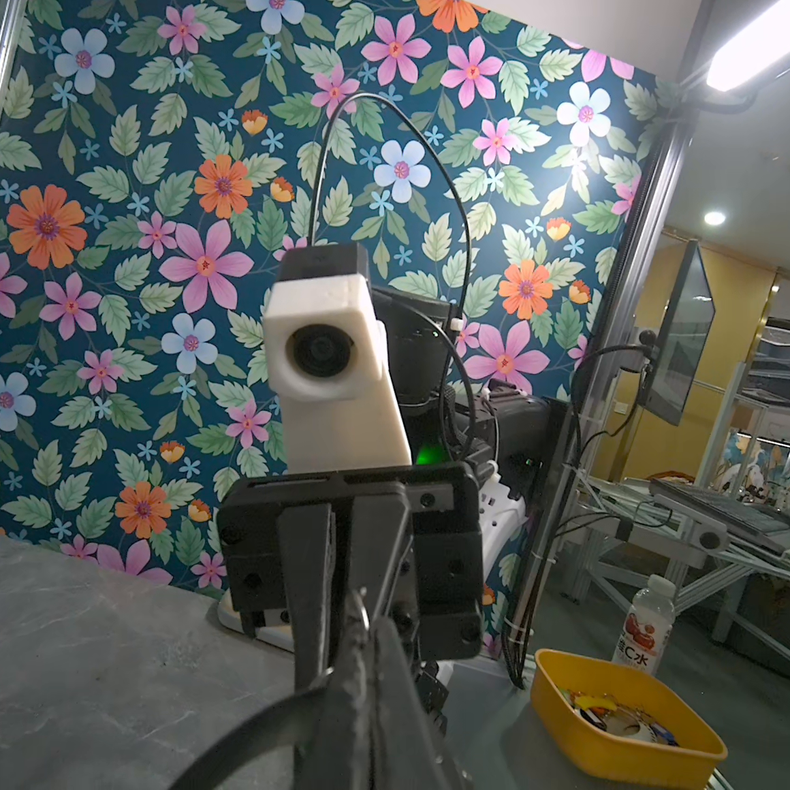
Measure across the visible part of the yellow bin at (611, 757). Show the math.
Physical size ≈ 25.6 cm
Opposite edges: (532, 703), (725, 746)
Size in pixels = sqrt((725 - 532)^2 + (746 - 703)^2) = 198 px
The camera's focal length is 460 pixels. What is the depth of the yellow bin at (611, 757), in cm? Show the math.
Distance = focal length * physical size / size in pixels = 460 * 25.6 / 198 = 59.5 cm
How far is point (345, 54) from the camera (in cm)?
68.8
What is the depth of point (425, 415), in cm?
29.0
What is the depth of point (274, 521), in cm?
17.6
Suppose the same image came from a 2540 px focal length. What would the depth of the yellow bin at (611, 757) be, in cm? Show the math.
Distance = focal length * physical size / size in pixels = 2540 * 25.6 / 198 = 328.4 cm
